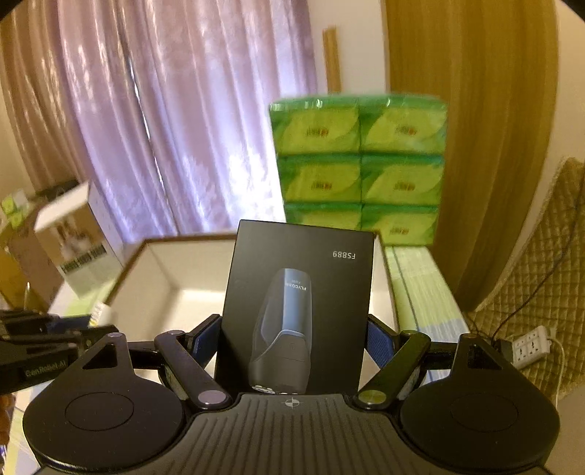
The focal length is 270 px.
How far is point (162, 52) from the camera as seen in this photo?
893 millimetres

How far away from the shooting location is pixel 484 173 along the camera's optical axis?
0.499 metres

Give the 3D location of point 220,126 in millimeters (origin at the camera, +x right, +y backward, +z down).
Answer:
(-344, -1187, -608)

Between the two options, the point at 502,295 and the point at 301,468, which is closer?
the point at 301,468

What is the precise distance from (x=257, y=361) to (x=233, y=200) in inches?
56.05

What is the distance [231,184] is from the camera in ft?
4.575

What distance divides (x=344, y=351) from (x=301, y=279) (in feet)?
0.131

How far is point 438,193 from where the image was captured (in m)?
0.380

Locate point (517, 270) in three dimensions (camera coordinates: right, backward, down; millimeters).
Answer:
(634, -572, 49)

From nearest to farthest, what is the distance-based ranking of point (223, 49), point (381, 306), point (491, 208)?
point (381, 306) < point (491, 208) < point (223, 49)

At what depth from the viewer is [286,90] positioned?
1.064 m

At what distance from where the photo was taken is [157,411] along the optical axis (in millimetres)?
48

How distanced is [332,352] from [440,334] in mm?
288

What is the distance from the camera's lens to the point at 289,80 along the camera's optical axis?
40.64 inches

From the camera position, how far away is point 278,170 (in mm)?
423

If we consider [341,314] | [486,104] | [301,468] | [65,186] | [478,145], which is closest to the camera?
[301,468]

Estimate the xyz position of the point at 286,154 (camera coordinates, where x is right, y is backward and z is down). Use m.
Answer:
(-0.009, -0.401, -0.152)

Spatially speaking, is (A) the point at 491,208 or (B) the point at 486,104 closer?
(B) the point at 486,104

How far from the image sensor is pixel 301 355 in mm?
116

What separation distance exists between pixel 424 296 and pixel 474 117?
38.1 cm

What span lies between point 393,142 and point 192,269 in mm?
357

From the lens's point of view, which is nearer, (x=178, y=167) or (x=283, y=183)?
(x=283, y=183)

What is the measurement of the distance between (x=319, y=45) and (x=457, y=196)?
0.754 m
